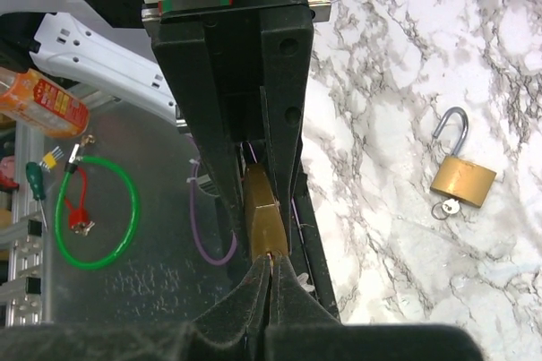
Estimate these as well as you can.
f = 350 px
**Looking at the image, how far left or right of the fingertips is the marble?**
right by 25.2cm

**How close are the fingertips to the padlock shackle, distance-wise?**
40.9cm

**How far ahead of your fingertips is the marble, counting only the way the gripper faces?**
14.4cm

